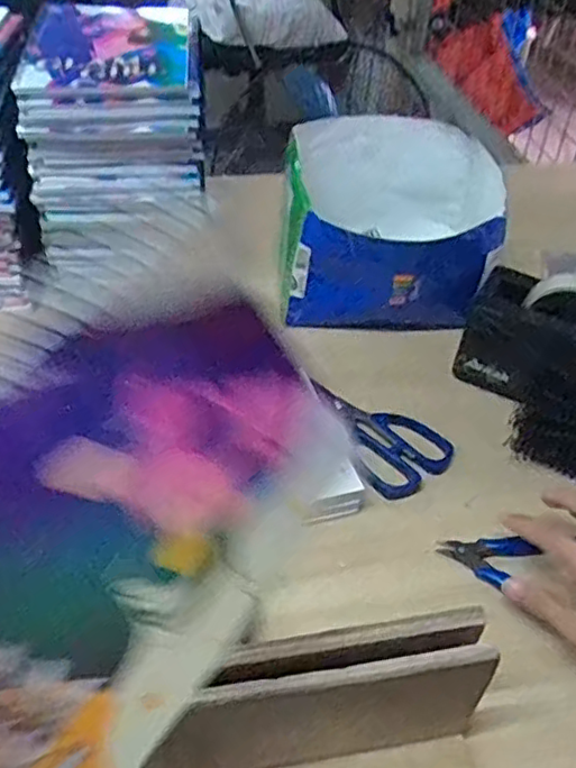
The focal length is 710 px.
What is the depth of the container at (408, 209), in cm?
73.7
